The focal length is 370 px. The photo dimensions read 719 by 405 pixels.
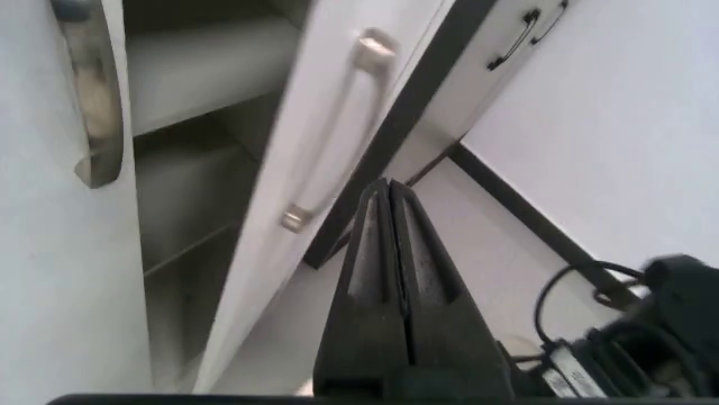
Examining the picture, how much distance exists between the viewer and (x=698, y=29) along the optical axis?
74.1 centimetres

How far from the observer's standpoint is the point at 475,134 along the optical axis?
1096 mm

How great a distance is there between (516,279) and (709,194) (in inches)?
19.18

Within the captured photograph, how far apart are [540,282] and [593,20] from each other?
2.249 ft

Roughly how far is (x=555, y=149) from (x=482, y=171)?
0.708ft

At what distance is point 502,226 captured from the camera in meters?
1.131

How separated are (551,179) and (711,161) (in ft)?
1.101

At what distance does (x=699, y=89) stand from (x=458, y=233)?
61.0 centimetres

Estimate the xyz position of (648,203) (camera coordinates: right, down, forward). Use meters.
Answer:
(0.757, -0.005, 0.946)

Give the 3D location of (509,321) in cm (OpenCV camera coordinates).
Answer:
(39.4, 30.1, 94.8)

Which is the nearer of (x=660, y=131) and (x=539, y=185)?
(x=660, y=131)

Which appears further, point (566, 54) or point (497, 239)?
point (497, 239)

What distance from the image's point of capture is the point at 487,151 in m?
1.104

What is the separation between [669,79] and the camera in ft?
2.631

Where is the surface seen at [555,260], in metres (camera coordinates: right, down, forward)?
(0.629, 0.175, 1.162)

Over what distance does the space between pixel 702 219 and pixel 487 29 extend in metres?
0.879

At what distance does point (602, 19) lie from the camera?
807 mm

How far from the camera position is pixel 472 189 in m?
1.161

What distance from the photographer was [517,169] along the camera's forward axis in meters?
1.084

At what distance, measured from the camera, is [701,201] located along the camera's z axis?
0.886 metres

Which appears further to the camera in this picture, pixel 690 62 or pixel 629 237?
pixel 629 237
